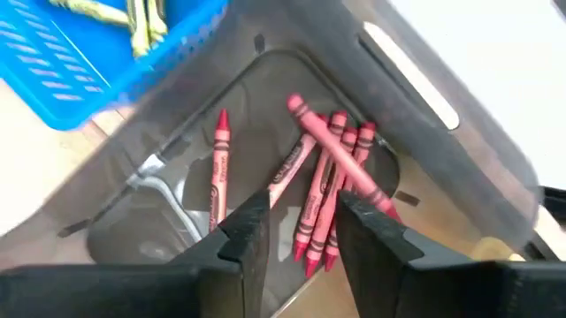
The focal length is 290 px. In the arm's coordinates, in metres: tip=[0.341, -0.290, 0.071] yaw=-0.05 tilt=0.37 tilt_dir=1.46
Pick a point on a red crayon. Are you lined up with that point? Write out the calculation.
Red crayon: at (309, 215)
Spot straight below the gripper: (295, 187)
Gap right in the image ≈ 0.008 m
Gap up in the image ≈ -0.016 m
Image right, in the arm's axes = (cos(yaw), sin(yaw)) = (cos(-0.05), sin(-0.05)) = (0.999, -0.050)
Image up, in the arm's axes = (-sin(yaw), cos(yaw)) = (0.050, 0.999)
Move = gap right · image right + gap up · image up = 0.008 · (0.999, -0.050) + (-0.016) · (0.050, 0.999) = (0.007, -0.016) m
Goal = tip + move = (0.341, -0.290) + (0.007, -0.016) = (0.348, -0.306) m
Length of the move = √(0.007² + (-0.016)²) = 0.017 m
Lined up (within 0.02 m)? 0.017 < 0.02, so yes
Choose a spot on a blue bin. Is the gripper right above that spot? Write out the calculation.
Blue bin: at (72, 70)
Spot straight below the gripper: (295, 187)
Gap right in the image ≈ -0.115 m
Gap up in the image ≈ 0.062 m
Image right, in the arm's axes = (cos(yaw), sin(yaw)) = (cos(-0.05), sin(-0.05)) = (0.999, -0.050)
Image up, in the arm's axes = (-sin(yaw), cos(yaw)) = (0.050, 0.999)
Move = gap right · image right + gap up · image up = -0.115 · (0.999, -0.050) + 0.062 · (0.050, 0.999) = (-0.112, 0.068) m
Goal = tip + move = (0.341, -0.290) + (-0.112, 0.068) = (0.229, -0.222) m
Length of the move = √((-0.112)² + 0.068²) = 0.131 m
Lined up (within 0.02 m)? 0.131 ≥ 0.02, so no
